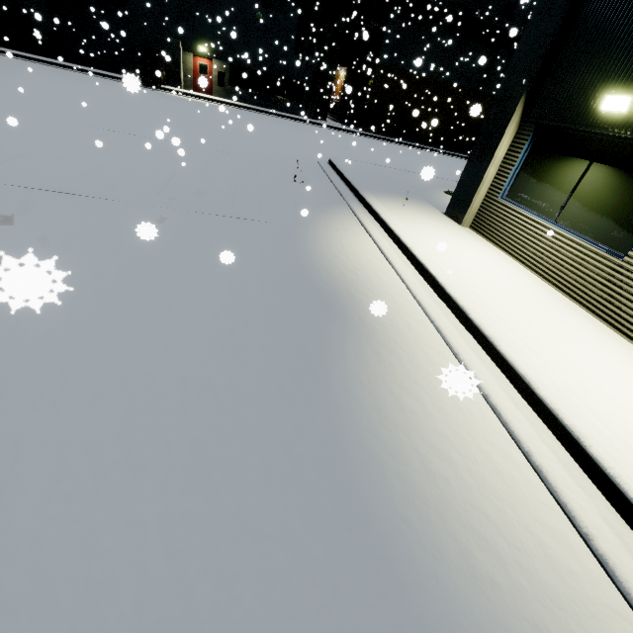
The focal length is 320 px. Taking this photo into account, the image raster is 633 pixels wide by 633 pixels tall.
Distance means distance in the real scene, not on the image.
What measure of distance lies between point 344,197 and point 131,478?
27.1 feet

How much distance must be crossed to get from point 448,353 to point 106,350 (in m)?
3.66

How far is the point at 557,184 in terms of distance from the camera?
19.6 feet

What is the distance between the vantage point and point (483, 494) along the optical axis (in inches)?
96.6

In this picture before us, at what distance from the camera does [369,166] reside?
42.0ft

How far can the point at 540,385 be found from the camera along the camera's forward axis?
3.24m

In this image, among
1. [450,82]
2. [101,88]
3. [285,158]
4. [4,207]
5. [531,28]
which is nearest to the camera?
[4,207]

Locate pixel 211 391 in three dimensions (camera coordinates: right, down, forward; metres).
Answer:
(-0.90, 0.64, 2.72)

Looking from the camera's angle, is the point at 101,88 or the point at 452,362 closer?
the point at 452,362

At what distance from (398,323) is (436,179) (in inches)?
473

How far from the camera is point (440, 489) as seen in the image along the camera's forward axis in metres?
2.41

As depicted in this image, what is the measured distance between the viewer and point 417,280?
17.3ft

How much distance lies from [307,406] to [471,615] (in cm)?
165

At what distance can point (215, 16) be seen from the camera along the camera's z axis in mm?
23000

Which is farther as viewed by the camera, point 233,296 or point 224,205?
point 224,205

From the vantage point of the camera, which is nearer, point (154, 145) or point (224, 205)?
point (224, 205)

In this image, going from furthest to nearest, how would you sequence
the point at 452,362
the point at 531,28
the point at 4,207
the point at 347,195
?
the point at 347,195 > the point at 531,28 > the point at 4,207 > the point at 452,362

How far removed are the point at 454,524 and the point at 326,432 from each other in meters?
1.09

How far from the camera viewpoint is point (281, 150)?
13.1m

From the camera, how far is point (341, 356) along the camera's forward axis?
11.3 feet

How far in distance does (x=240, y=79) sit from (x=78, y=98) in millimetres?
16075

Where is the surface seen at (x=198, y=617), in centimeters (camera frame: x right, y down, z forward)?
(-59, 151, 159)

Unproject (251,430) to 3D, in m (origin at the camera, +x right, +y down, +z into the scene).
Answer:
(-0.51, 0.90, 2.49)
